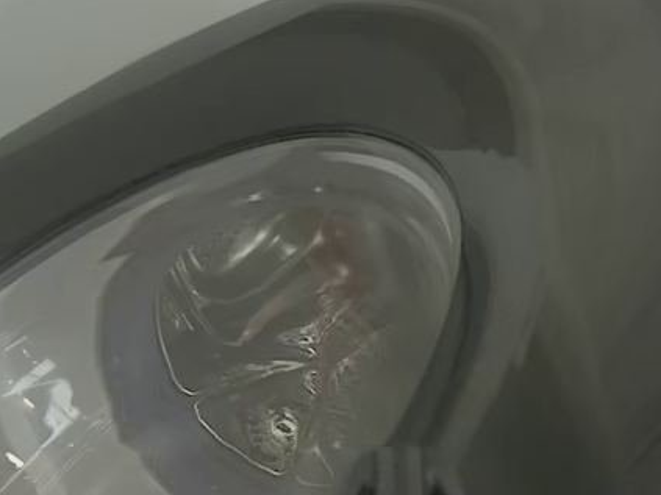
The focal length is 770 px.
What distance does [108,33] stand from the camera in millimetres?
422

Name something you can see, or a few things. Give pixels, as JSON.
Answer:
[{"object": "large round washing machine door", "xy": [650, 342]}]

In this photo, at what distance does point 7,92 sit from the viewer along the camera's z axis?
0.444 meters

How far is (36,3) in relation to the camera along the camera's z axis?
42.5 cm

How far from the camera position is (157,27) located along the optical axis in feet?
1.367

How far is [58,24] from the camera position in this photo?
0.426m
